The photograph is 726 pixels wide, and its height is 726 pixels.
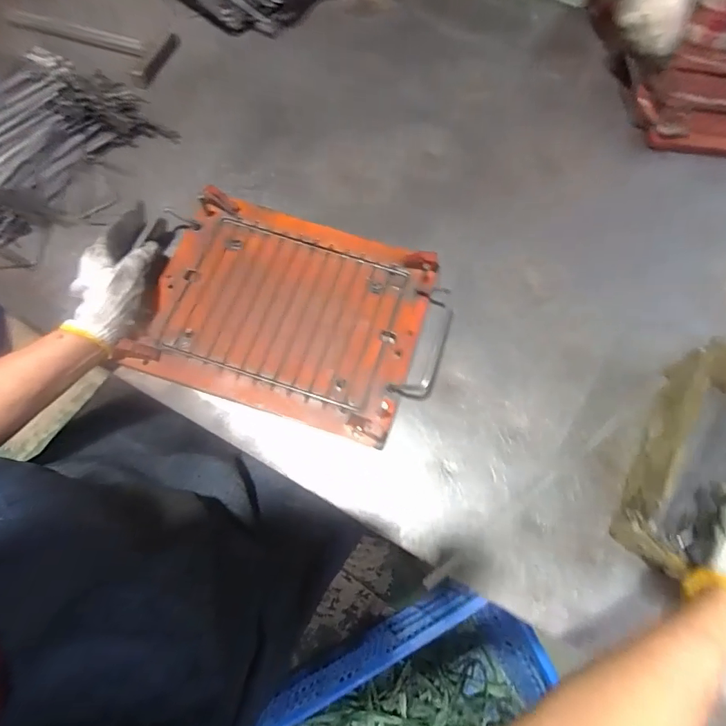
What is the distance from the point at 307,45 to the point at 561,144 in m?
0.426

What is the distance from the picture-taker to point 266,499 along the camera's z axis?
61.8cm

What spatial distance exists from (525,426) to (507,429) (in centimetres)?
2.1

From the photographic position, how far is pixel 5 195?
0.534m

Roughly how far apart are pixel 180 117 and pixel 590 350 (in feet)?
2.091

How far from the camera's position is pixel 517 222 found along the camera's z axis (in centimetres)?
61.0

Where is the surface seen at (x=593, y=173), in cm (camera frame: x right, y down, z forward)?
(32.8, -27.0, 64.3)

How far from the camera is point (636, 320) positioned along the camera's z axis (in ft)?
1.852

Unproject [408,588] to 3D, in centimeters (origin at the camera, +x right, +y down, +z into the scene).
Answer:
(11.3, 55.4, 110.7)

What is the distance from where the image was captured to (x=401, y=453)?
0.489 metres

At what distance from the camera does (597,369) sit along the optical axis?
0.531m

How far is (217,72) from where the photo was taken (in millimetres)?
688

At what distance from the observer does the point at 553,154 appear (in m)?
0.655

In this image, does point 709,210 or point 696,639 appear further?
point 709,210

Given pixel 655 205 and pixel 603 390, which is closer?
pixel 603 390

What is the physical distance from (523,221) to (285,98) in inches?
15.49

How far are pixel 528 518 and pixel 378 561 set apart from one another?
0.707 metres

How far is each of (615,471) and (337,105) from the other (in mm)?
612

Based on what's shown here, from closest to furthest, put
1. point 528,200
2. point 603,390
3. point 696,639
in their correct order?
point 696,639
point 603,390
point 528,200

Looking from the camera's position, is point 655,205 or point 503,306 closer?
point 503,306

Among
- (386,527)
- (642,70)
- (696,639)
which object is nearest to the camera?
(696,639)

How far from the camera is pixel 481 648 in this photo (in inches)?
39.83

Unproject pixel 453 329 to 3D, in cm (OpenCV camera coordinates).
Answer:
(10.8, -4.0, 53.4)
